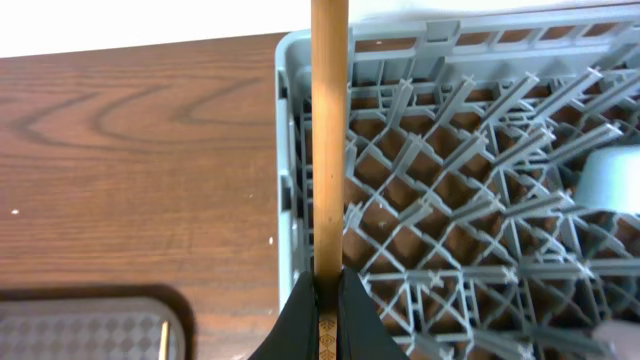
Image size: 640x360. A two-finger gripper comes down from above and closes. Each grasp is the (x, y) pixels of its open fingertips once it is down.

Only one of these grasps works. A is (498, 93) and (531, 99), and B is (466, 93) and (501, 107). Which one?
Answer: A

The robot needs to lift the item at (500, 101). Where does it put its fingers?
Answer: [[494, 92], [529, 109]]

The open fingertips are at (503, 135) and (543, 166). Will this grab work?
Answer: Yes

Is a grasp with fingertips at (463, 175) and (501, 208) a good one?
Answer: No

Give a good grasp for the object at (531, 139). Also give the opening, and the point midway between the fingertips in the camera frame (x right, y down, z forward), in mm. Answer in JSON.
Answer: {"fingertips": [[500, 128], [548, 172]], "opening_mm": 59, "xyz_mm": [200, -28, 311]}

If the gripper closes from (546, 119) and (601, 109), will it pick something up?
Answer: No

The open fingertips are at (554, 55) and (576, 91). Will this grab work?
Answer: No

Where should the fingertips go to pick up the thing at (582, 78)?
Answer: [[552, 82], [573, 111]]

